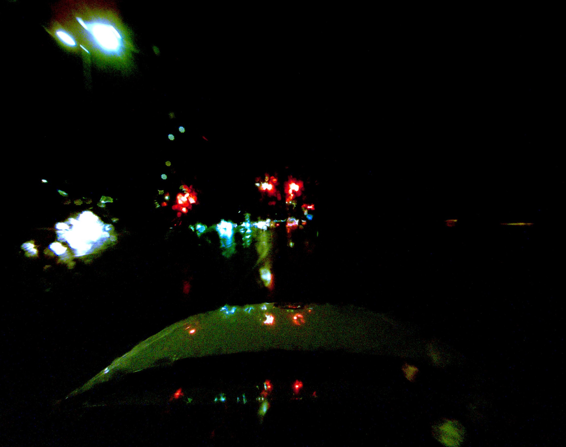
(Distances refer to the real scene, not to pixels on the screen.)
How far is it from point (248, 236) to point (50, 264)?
1225 inches

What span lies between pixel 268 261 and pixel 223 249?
4.75 meters

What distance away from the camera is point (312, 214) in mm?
28682

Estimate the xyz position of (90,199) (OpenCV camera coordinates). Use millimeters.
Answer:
(-8170, -926, 8785)

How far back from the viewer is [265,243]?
572 inches

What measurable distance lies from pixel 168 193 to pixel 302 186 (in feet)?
104

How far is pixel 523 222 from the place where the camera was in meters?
2.82

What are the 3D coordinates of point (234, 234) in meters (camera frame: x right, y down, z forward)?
(-9.39, 2.21, 37.75)

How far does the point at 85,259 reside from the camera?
26.6 ft

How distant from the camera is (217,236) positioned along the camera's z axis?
71.5 ft

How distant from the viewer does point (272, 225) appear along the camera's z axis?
4028 centimetres

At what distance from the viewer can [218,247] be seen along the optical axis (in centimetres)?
1268

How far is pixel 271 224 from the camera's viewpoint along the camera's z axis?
132ft

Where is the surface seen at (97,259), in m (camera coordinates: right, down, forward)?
(-7.34, 1.43, 8.19)

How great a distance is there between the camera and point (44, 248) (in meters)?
12.6
